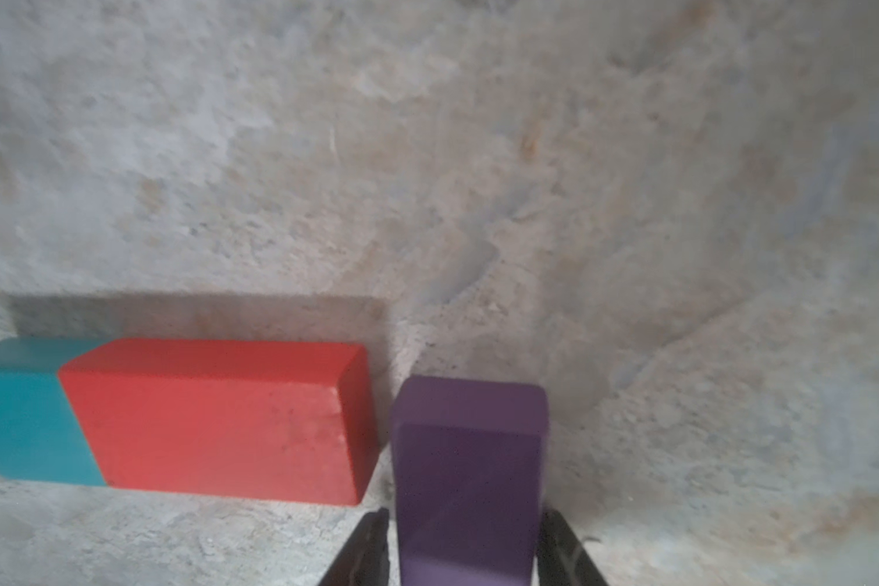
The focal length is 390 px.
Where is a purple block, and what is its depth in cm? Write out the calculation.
Pixel: (465, 480)
Endpoints: (395, 504), (540, 507)
Size in the image = √((540 - 395)² + (507 - 504)²) = 145 px
Real size ≈ 2.8 cm
Distance from the camera = focal length × real size / size in the image = 390 × 2.8 / 145 = 7.5 cm
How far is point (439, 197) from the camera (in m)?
0.075
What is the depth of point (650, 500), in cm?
9.2
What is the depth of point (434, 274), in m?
0.080
